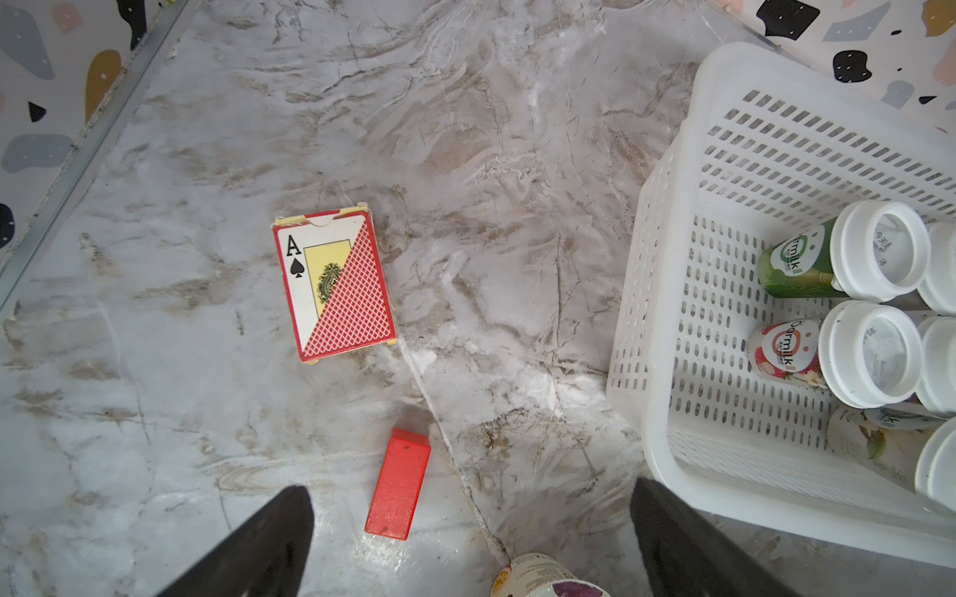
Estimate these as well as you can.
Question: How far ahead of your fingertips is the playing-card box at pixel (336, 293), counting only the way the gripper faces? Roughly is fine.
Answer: About 15 centimeters.

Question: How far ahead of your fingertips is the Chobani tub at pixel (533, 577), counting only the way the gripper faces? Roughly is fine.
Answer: About 6 centimeters.

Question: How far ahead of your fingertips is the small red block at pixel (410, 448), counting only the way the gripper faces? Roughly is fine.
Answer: About 10 centimeters.

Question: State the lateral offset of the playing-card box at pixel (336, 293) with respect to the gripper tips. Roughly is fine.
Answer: My estimate is 9 centimeters to the left.

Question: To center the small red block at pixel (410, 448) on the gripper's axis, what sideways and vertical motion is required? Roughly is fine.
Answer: It's 4 centimeters to the left and 9 centimeters down.

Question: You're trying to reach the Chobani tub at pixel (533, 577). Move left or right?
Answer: Looks like right.

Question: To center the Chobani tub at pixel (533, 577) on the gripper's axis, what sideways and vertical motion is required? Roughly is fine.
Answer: To line the gripper up with the Chobani tub at pixel (533, 577) in its own frame, it should move 4 centimeters to the right and 16 centimeters down.

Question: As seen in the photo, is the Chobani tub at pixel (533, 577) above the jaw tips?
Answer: No.

